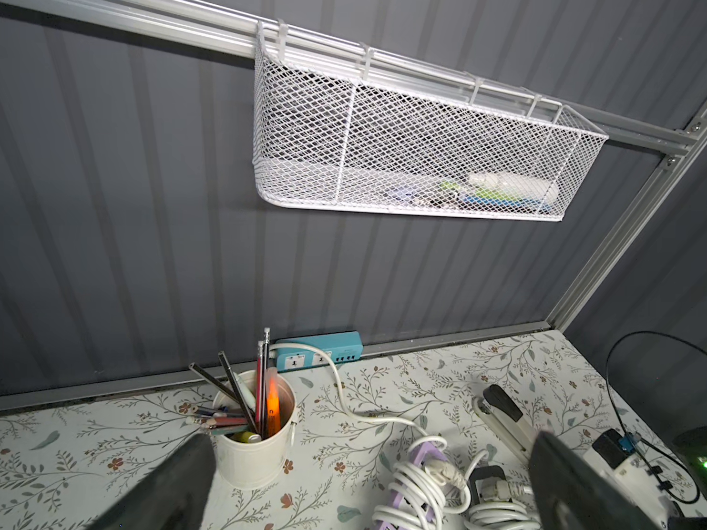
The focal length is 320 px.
1. How far does the spot at pixel <44, 212> lie from the point of view of this shot?
About 0.359 m.
2. Would the spot at pixel <197, 185> be farther from the viewpoint than the spot at pixel <332, 66>? Answer yes or no.
Yes.
3. Is the spot at pixel <514, 193> in front of the spot at pixel <163, 504>, as seen from the camera? Answer yes or no.
No.
4. Now find how far the spot at pixel <332, 66> is from the spot at pixel <36, 116>.
About 0.276 m.
